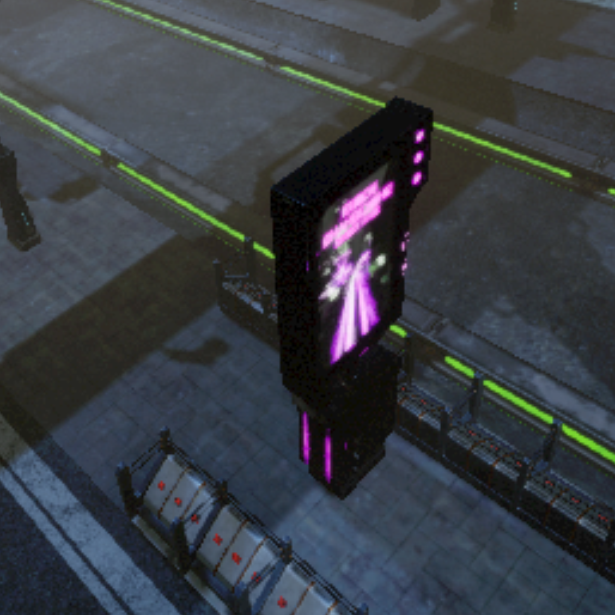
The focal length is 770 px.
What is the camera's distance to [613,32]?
74.1 feet

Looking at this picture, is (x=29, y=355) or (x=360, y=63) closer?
(x=29, y=355)

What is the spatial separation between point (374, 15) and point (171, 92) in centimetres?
695

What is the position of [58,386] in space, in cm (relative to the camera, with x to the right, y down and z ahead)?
(-461, 140, 1392)

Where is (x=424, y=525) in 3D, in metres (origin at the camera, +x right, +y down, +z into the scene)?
(1.55, 3.02, 12.39)

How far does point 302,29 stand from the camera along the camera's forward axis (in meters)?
24.2

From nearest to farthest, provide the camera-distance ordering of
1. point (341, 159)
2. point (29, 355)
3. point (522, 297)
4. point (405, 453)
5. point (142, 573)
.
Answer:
point (341, 159) → point (142, 573) → point (405, 453) → point (29, 355) → point (522, 297)

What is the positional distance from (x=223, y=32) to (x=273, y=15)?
1.87m

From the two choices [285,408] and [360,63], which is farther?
[360,63]

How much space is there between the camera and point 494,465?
480 inches

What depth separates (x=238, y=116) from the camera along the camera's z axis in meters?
22.0

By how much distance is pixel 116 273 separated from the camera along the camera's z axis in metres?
15.9

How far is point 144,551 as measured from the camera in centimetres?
1194

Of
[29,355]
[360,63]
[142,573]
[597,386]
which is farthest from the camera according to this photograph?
[360,63]

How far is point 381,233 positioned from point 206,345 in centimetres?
582

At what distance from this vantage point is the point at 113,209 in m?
17.4

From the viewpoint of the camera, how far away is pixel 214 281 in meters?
15.8

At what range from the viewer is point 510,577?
11.9 m

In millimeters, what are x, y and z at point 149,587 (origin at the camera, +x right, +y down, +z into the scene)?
(-2358, 3892, 11592)

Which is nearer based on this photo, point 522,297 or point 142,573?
point 142,573

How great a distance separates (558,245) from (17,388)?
11909 mm

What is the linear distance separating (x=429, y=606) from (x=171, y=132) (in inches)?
567

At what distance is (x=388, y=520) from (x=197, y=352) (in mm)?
4404
